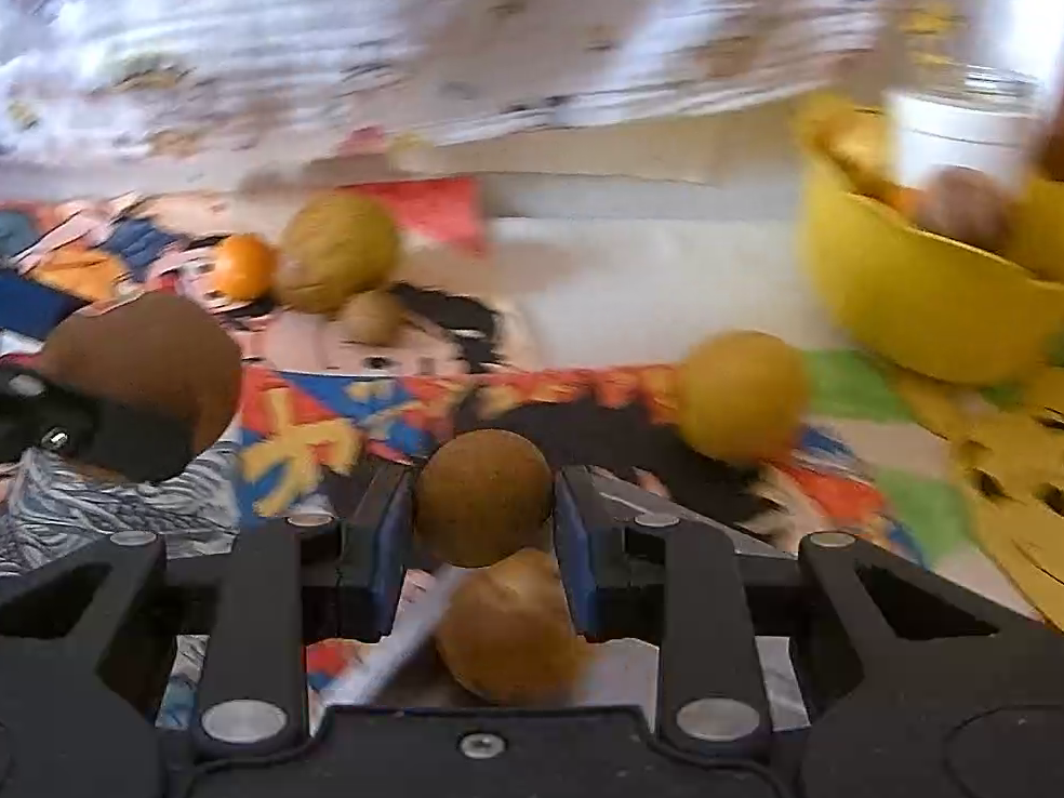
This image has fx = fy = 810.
**From this photo, how wide is the larger fruit @ 338,243 in m?**
Approx. 0.06m

**Which object has the greater depth, the larger fruit @ 338,243 or the small round fruit @ 741,385?**
The larger fruit

**Distance from the larger fruit @ 338,243 to the small round fruit @ 741,385 in m?**
Approx. 0.19m

**distance from camera to the small brown fruit @ 506,638 in m?**
Approx. 0.22m

